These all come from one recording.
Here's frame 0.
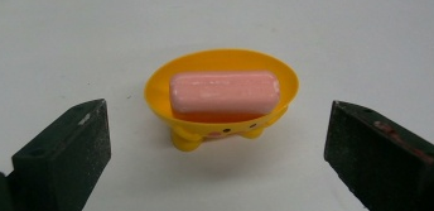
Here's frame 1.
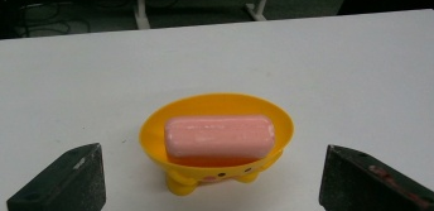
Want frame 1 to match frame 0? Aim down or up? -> down
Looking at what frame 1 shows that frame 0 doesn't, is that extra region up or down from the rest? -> up
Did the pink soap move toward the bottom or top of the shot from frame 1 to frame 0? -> top
